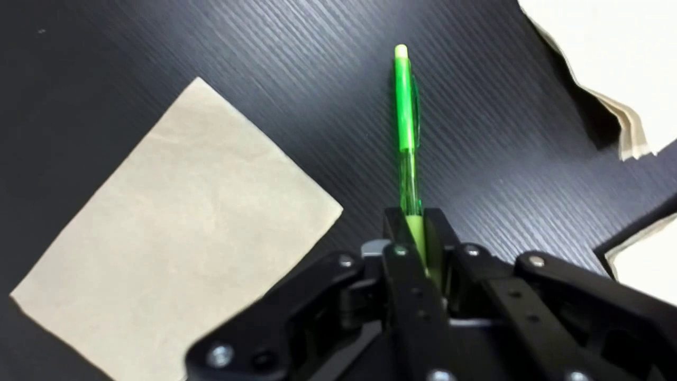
The 3D distance between the spot at pixel <424, 244> and the spot at pixel <162, 222> comes to 5.6 inches.
Taking depth into account, the spot at pixel <436, 62> and the spot at pixel <113, 95> are 6.7 inches apart.
The photo places the spot at pixel <533, 64> at a depth of 8.1 inches.
The distance from the camera to the spot at pixel <381, 84> is 8.1 inches.
From the spot at pixel <381, 84> to the spot at pixel <533, 64> it is 3.2 inches.
Measured from the camera, the spot at pixel <436, 62> is 8.1 inches away.
Measured from the camera, the spot at pixel <424, 244> is 6.5 inches away.
The camera is separated from the spot at pixel <292, 93> by 8.1 inches.
